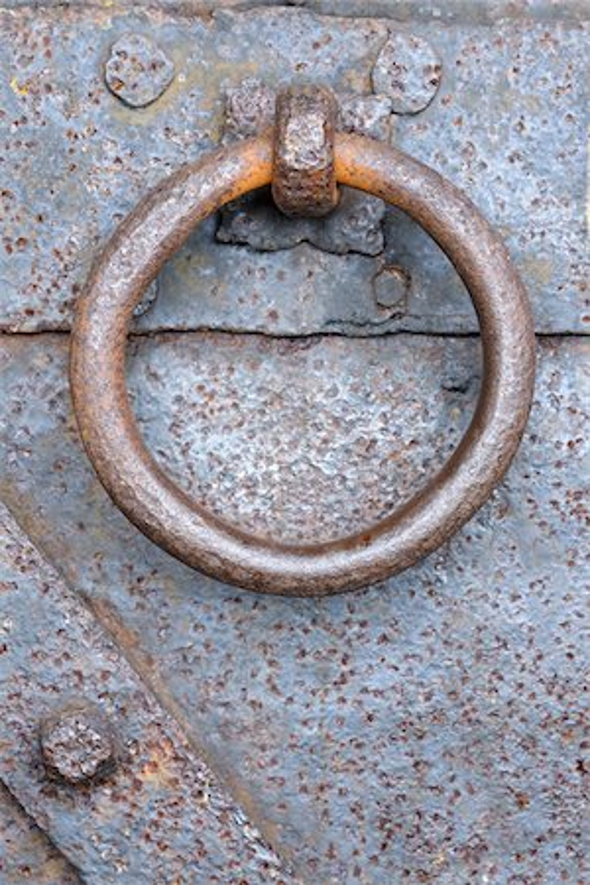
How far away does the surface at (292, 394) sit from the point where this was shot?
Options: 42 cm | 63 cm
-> 63 cm
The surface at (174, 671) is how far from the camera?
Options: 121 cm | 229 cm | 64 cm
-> 64 cm
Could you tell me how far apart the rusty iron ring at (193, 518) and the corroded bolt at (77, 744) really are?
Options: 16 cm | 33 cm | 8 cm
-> 8 cm
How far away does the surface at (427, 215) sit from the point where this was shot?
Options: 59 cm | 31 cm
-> 59 cm
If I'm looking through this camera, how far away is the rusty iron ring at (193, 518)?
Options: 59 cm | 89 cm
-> 59 cm
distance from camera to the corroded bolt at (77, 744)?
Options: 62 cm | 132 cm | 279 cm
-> 62 cm
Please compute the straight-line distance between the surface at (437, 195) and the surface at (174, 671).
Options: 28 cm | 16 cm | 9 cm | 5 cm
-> 16 cm
